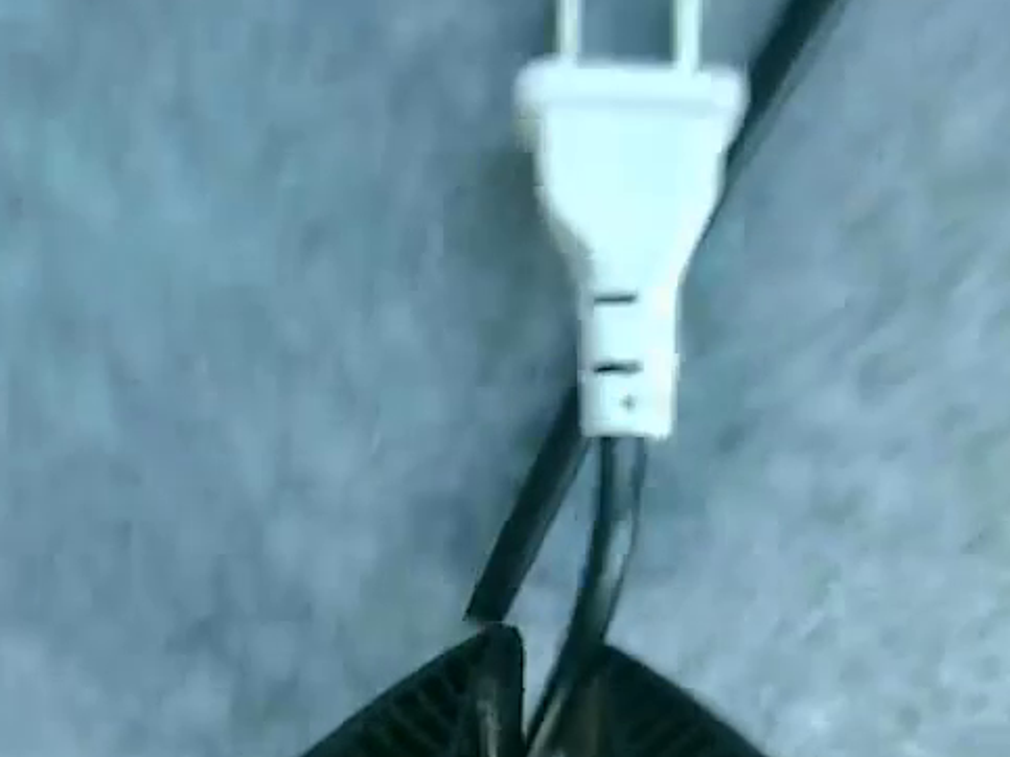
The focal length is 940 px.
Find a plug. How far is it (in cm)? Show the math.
Position in the image: (626, 136)
Endpoints: (630, 61), (630, 436)
Apparent size = 436 − 61 = 375 px
Actual size ≈ 3.9 cm
Distance from the camera = focal length × actual size / apparent size = 940 × 3.9 / 375 = 9.8 cm
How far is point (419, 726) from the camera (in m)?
0.11
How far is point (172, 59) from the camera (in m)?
0.11
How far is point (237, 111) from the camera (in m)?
0.11
